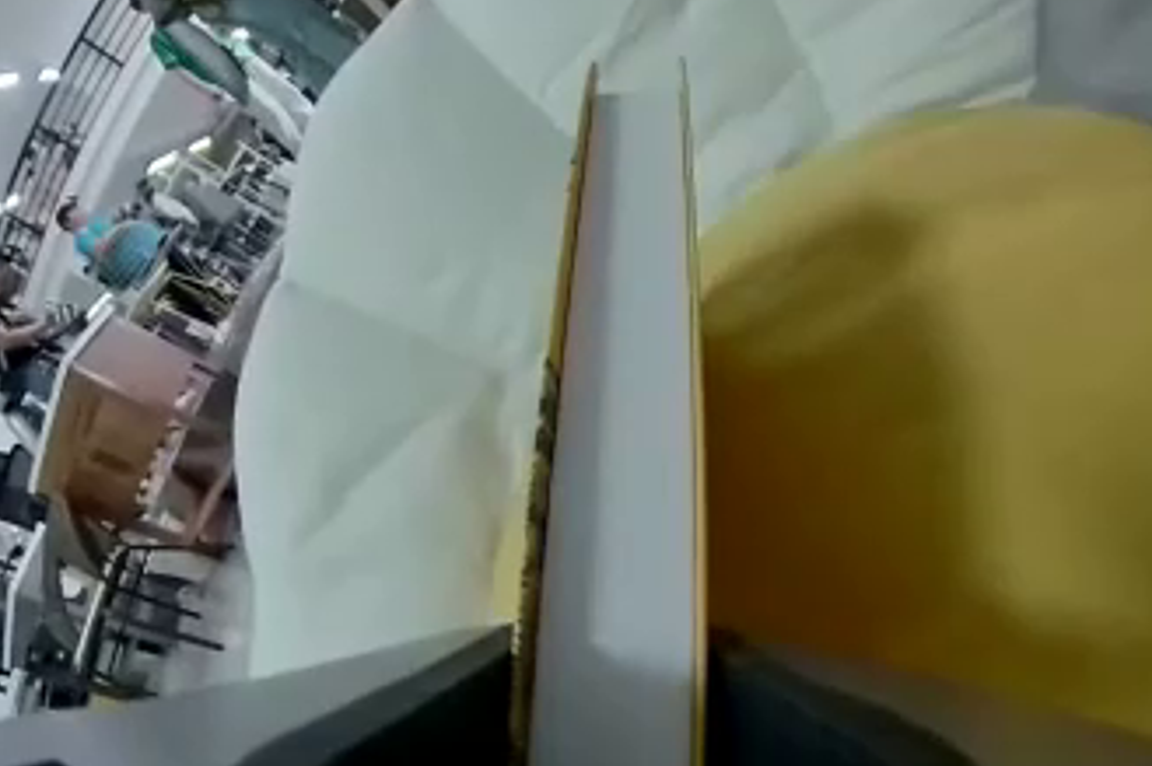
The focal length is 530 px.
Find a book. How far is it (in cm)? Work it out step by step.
Pixel: (607, 617)
Edge pixels: (523, 584), (701, 593)
Apparent size = sqrt((701 - 523)^2 + (593 - 584)^2) = 178 px
Real size ≈ 3.3 cm
Distance = focal length * real size / apparent size = 530 * 3.3 / 178 = 9.8 cm
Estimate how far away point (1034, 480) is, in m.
0.13
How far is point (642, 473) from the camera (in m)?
0.10
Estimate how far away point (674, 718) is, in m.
0.08
